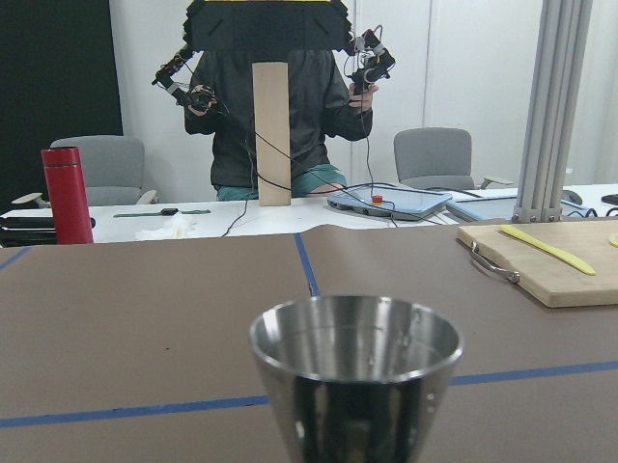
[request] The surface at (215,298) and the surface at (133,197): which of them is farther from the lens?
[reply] The surface at (133,197)
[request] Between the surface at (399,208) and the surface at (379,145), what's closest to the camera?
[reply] The surface at (399,208)
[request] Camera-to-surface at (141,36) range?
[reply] About 7 feet
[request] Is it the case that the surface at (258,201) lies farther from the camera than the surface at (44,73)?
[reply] No
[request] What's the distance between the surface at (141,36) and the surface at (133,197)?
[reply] About 3 feet
